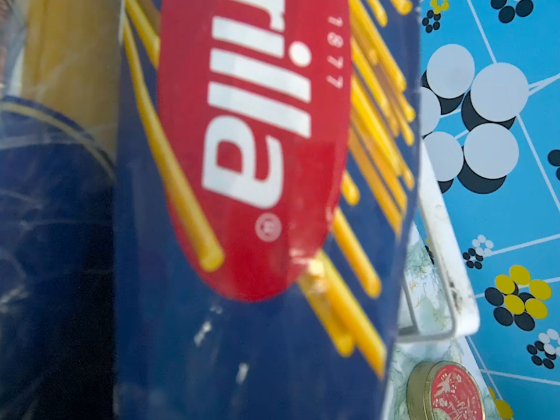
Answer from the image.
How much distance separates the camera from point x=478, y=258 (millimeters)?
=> 655 mm
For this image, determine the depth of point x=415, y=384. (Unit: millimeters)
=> 555 mm
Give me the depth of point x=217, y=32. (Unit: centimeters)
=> 6.1 cm
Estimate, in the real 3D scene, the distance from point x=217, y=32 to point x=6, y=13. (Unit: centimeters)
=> 4.5 cm
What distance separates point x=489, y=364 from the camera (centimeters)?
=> 68.8 cm
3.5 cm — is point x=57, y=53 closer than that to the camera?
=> no
